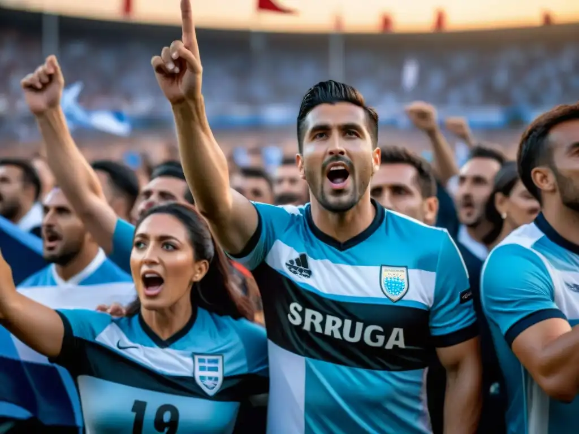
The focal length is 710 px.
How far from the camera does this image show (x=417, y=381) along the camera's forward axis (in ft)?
8.64

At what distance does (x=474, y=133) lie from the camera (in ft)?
89.6

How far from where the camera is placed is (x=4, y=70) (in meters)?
26.8

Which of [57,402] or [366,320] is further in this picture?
[57,402]

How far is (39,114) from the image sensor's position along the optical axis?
3529mm

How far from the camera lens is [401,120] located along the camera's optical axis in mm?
26516

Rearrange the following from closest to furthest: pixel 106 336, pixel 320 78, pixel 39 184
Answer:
pixel 106 336 → pixel 39 184 → pixel 320 78

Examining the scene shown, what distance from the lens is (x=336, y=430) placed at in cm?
261

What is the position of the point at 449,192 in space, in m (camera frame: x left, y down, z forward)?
(-1.34, -0.21, 5.94)

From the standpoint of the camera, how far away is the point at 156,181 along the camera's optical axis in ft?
15.4

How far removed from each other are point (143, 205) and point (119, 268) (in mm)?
453

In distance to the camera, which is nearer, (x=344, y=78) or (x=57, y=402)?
(x=57, y=402)

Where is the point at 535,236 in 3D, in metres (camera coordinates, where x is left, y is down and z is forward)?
(-0.91, 0.07, 2.64)

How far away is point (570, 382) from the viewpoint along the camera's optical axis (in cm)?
225

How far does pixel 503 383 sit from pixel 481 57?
96.5 feet

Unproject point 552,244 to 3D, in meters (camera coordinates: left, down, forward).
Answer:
(-0.96, 0.10, 2.61)

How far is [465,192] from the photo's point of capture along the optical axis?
5.41 meters

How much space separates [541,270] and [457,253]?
0.33 metres

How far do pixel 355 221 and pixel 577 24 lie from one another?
29.3 m

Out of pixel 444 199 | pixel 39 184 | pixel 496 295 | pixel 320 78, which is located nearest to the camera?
pixel 496 295

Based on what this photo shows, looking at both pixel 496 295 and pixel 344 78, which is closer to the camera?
pixel 496 295

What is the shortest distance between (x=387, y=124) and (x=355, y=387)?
25638 millimetres

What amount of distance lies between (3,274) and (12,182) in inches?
153
